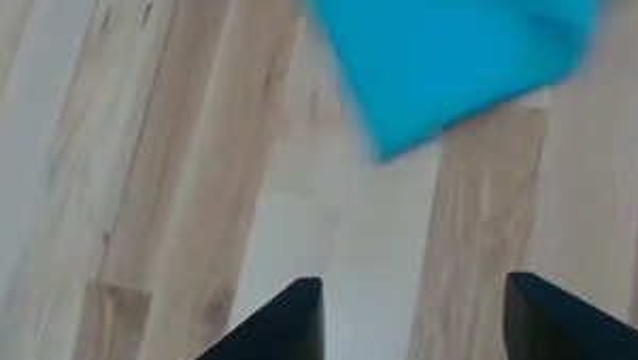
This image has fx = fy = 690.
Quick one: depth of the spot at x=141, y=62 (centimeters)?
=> 39.2 cm
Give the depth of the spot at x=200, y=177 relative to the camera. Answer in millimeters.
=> 360 mm
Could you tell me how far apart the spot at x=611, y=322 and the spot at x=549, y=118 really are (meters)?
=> 0.249 m
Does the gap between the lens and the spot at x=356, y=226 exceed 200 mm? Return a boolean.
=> true
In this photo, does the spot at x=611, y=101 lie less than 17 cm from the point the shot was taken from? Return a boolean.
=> false
